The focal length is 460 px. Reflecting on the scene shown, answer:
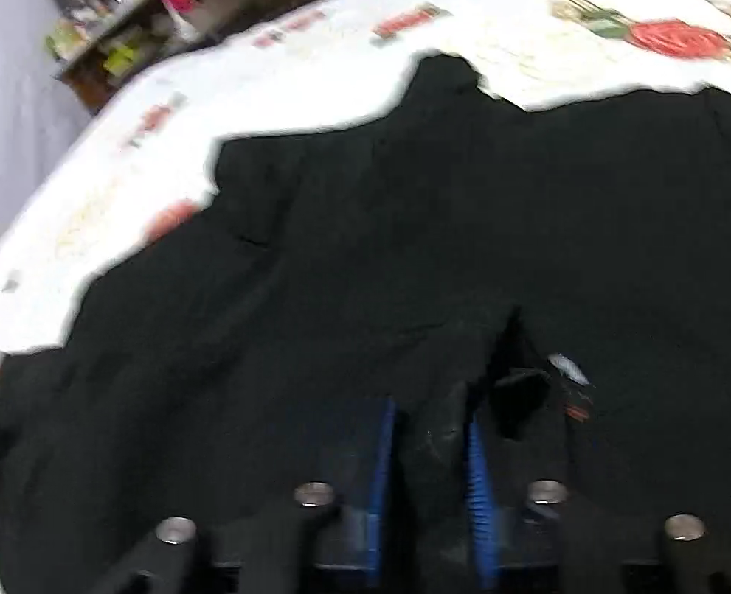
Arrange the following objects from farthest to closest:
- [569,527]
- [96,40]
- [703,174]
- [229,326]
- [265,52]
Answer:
[96,40] → [265,52] → [229,326] → [703,174] → [569,527]

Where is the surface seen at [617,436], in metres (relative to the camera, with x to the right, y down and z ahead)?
(0.077, 0.044, 0.122)

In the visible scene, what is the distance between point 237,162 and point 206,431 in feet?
0.606

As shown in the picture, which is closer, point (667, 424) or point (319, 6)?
point (667, 424)

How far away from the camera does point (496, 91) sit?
0.330m

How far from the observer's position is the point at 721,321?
0.387ft

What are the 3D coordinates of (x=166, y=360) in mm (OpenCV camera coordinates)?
(-110, 35, 231)

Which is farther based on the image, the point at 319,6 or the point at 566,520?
the point at 319,6

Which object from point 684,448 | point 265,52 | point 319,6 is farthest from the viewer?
point 319,6

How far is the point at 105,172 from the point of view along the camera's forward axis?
69.2 cm

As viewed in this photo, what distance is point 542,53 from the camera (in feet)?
1.124

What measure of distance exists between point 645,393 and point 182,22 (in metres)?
1.335

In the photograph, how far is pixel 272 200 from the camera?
267 millimetres

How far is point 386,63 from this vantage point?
45.7 cm

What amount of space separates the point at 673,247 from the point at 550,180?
6.5 centimetres

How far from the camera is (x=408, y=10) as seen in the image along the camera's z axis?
56.1 centimetres

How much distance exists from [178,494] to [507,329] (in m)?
0.156

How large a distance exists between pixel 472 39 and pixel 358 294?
1.173 ft

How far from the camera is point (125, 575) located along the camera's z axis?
0.193 feet

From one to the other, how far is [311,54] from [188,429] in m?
0.568

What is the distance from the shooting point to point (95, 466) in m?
0.189

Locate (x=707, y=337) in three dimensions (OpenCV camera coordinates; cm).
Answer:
(11.2, 1.4, 11.9)
